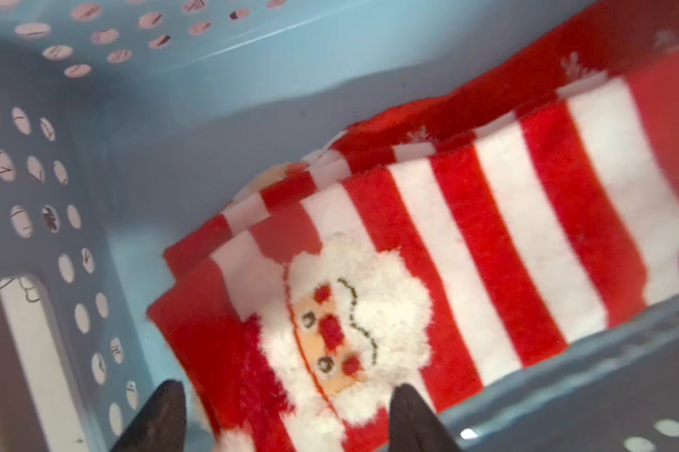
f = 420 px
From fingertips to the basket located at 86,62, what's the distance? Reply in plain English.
That's about 0.116 meters.
